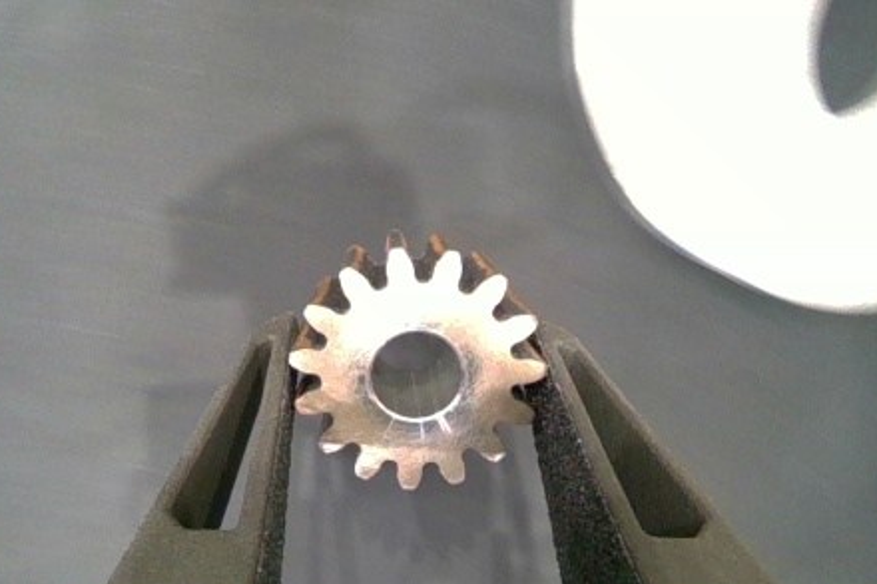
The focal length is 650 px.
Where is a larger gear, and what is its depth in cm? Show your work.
Position in the image: (427, 307)
Edges: (317, 293), (501, 423)
Apparent size = sqrt((501 - 317)^2 + (423 - 293)^2) = 225 px
Real size: about 3.8 cm
Depth = focal length * real size / apparent size = 650 * 3.8 / 225 = 11.0 cm
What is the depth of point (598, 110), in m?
0.168
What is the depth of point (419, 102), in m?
0.166
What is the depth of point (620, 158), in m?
0.172
